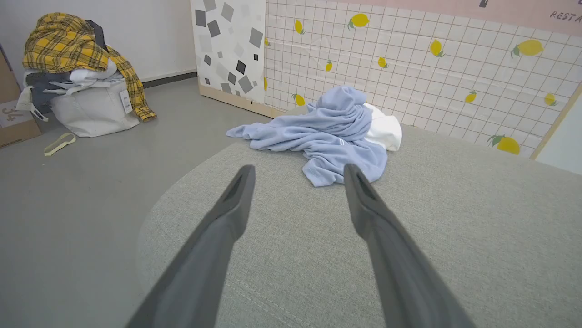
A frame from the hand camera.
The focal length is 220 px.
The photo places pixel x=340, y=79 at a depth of 1.031 metres.
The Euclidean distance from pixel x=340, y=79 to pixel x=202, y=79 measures 0.947 metres.
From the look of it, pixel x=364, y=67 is 0.961 metres from the camera.
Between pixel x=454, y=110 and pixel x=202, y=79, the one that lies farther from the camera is pixel x=202, y=79.
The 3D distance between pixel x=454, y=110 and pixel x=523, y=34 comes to 0.308 metres.
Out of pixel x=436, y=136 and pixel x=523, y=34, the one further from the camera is pixel x=523, y=34.
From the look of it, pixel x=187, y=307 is 0.053 metres from the camera.
